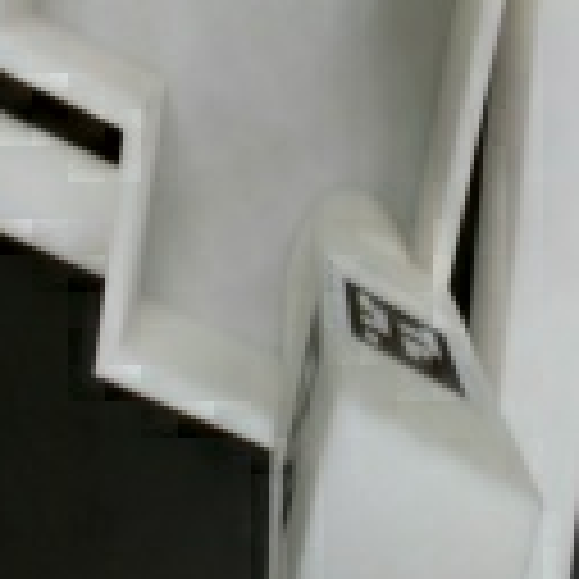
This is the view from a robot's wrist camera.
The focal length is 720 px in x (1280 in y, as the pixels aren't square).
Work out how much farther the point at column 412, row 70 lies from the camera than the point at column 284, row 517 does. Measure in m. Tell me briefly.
Just about 0.054m.
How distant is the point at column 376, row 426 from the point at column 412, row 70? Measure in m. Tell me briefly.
It's about 0.092m.
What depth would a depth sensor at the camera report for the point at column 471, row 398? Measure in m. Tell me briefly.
It's roughly 0.115m from the lens.
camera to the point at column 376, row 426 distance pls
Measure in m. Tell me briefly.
Estimated at 0.095m.
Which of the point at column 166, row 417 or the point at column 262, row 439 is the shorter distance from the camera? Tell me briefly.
The point at column 262, row 439 is closest.
